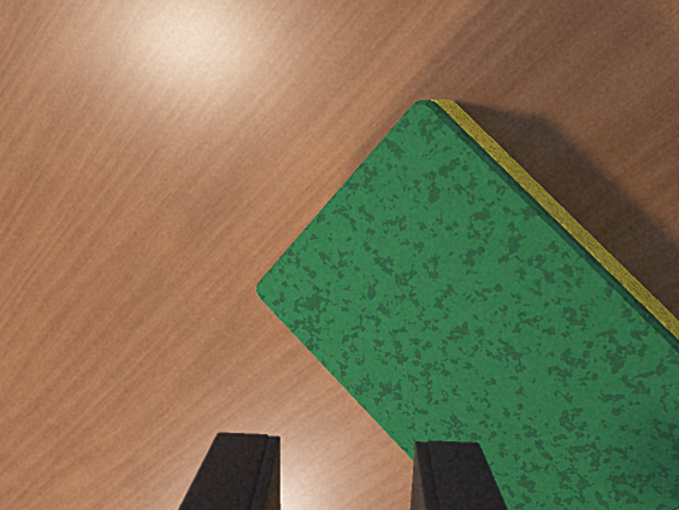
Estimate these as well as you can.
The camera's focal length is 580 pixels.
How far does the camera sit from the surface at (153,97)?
around 0.183m
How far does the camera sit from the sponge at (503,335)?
around 0.131m
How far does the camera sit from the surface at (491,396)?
around 0.136m
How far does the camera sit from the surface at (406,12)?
around 0.148m
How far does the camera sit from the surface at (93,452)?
around 0.237m
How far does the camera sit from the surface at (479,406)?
around 0.137m
